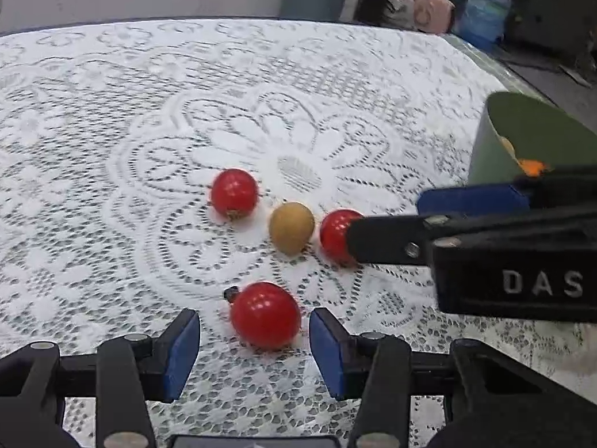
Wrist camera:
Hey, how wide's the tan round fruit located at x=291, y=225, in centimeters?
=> approx. 2.4 cm
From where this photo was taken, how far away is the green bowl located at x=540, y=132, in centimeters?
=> approx. 31.4 cm
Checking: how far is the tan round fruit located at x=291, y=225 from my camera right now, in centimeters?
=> approx. 23.2 cm
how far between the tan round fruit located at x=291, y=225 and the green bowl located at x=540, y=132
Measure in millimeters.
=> approx. 260 mm
